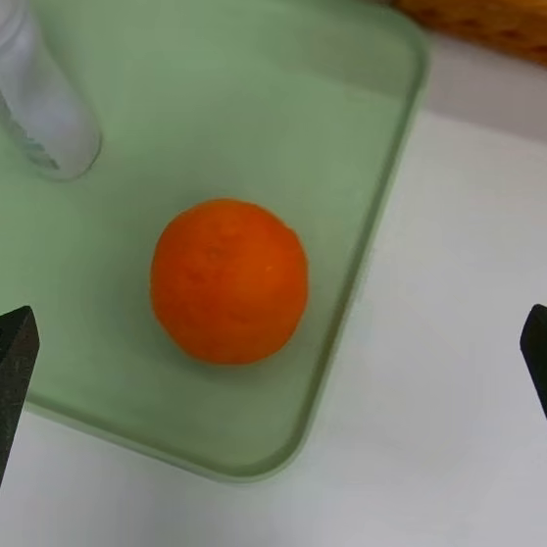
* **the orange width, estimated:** 68 mm.
